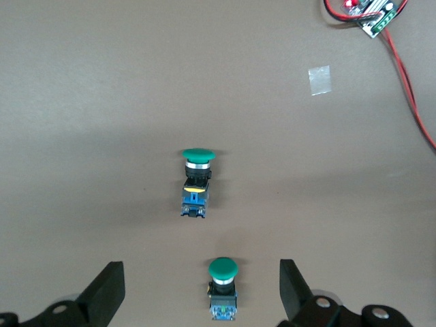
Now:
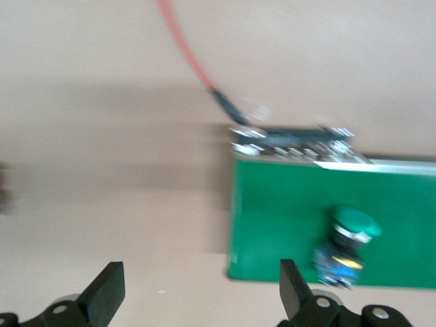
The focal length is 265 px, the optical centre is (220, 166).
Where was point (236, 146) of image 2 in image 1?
out of view
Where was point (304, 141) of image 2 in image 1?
out of view
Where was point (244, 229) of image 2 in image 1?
out of view
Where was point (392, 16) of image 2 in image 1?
out of view
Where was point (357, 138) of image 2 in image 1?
out of view
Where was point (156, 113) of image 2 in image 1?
[396, 196]
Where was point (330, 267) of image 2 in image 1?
out of view
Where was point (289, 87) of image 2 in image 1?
out of view
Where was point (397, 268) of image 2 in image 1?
out of view
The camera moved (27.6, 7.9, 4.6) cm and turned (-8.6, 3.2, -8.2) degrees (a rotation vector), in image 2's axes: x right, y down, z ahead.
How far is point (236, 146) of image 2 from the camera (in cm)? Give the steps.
Match in image 1: out of view, so can't triangulate
Estimated depth ~ 25.3 cm
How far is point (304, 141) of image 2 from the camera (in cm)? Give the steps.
Match in image 1: out of view, so can't triangulate
Estimated depth ~ 26.4 cm
